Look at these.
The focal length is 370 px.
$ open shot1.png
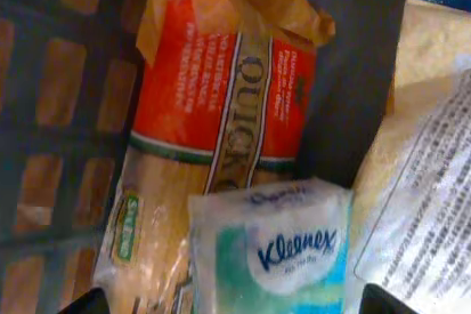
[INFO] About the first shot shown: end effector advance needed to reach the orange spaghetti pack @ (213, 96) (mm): 61
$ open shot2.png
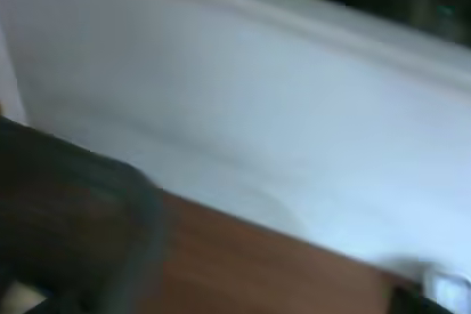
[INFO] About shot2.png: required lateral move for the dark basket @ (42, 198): left
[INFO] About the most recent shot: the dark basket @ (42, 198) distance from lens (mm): 387
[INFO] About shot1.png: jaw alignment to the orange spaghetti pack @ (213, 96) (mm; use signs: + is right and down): [-8, -39]
